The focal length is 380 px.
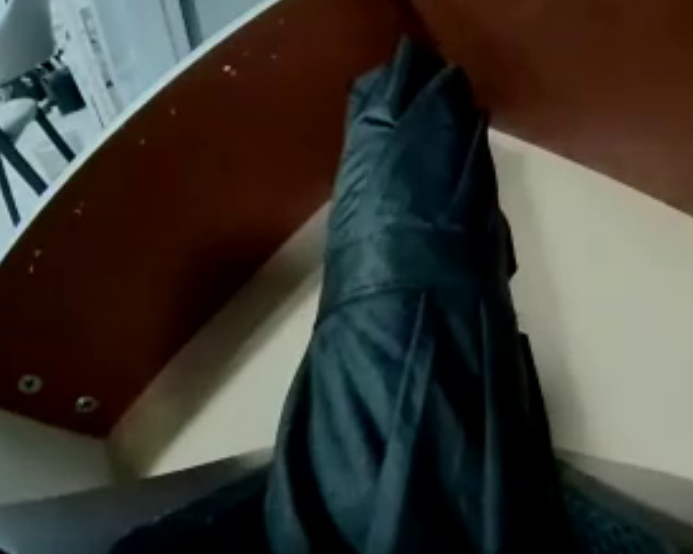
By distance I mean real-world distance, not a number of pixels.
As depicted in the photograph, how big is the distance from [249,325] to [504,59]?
175mm

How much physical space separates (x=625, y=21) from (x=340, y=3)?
12.1 centimetres

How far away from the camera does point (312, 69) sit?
0.539 ft

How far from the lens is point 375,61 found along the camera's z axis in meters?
0.176

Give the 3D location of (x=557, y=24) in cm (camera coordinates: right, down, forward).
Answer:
(7.5, -9.6, 11.2)

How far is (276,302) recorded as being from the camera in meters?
0.191

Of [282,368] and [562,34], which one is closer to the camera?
[562,34]

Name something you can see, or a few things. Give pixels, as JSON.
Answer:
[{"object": "umbrella", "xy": [410, 307]}]

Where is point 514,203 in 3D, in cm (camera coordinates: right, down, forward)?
(7.5, -3.3, 15.9)

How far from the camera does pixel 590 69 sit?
0.116 m

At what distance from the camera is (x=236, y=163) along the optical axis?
0.560ft

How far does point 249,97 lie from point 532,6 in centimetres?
12.1

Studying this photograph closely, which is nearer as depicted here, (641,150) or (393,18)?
(641,150)

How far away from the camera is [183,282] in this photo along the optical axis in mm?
185

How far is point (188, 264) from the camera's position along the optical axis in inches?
7.17

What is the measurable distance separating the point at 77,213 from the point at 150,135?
0.138 feet

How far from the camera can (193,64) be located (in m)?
0.138

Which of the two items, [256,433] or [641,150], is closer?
[641,150]
